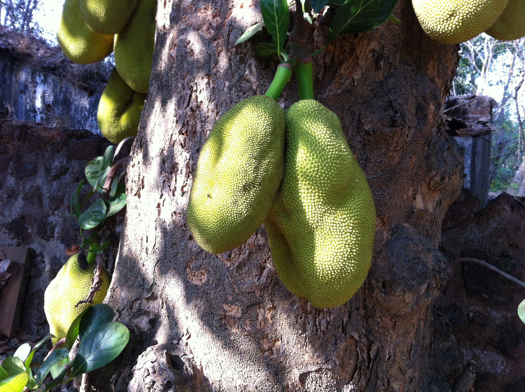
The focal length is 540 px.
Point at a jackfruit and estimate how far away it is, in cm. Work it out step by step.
Location: (321, 211)
Edges: (313, 100), (327, 307)
Span in pixels = sqrt((327 - 313)^2 + (307 - 100)^2) = 207 px
Actual span ≈ 35.3 cm
Distance = focal length * actual span / span in pixels = 540 * 35.3 / 207 = 92.1 cm
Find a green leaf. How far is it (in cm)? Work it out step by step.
Location: (100, 348)
Edges: (72, 371), (125, 326)
Span in pixels = sqrt((125 - 72)^2 + (371 - 326)^2) = 70 px
Actual span ≈ 14.4 cm
Distance = focal length * actual span / span in pixels = 540 * 14.4 / 70 = 111.1 cm
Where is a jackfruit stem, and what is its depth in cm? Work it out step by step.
Location: (279, 81)
Edges: (271, 97), (289, 63)
Span in pixels = sqrt((289 - 271)^2 + (97 - 63)^2) = 38 px
Actual span ≈ 7.3 cm
Distance = focal length * actual span / span in pixels = 540 * 7.3 / 38 = 103.7 cm
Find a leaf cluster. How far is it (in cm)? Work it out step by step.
Location: (99, 205)
Edges: (89, 250), (109, 146)
Span in pixels = sqrt((109 - 89)^2 + (250 - 146)^2) = 106 px
Actual span ≈ 29.0 cm
Distance = focal length * actual span / span in pixels = 540 * 29.0 / 106 = 147.7 cm
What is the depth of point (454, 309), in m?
1.624
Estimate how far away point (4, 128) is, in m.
2.143
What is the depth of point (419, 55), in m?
1.217
